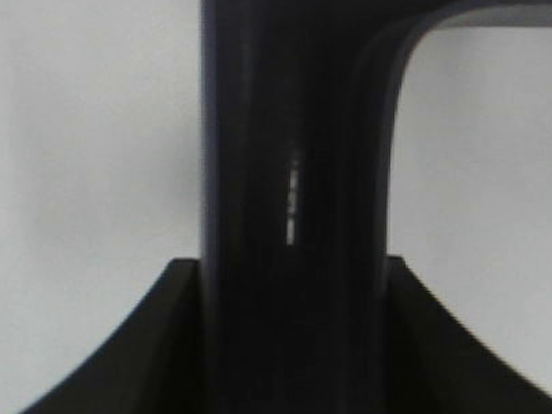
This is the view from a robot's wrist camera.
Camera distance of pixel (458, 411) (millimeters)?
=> Looks like 76 mm.
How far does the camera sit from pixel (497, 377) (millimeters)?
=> 83 mm from the camera.
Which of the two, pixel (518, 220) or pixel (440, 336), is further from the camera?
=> Farther: pixel (518, 220)
